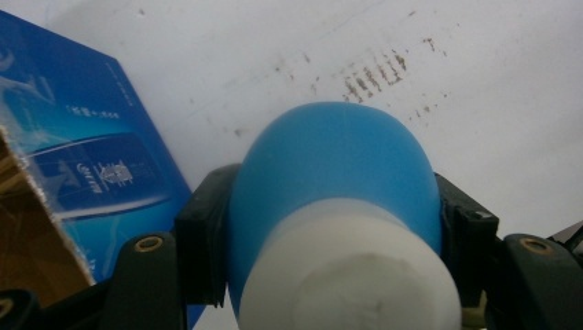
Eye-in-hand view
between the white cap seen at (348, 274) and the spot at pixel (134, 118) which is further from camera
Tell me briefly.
That would be the spot at pixel (134, 118).
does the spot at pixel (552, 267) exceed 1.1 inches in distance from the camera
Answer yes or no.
Yes.
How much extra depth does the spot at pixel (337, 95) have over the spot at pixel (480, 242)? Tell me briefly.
Estimated 9.0 inches.
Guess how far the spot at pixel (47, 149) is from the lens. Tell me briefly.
Somewhere near 6.6 inches.
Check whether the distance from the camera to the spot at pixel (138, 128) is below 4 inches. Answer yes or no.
No.
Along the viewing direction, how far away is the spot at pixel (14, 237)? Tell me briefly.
8.8 inches.
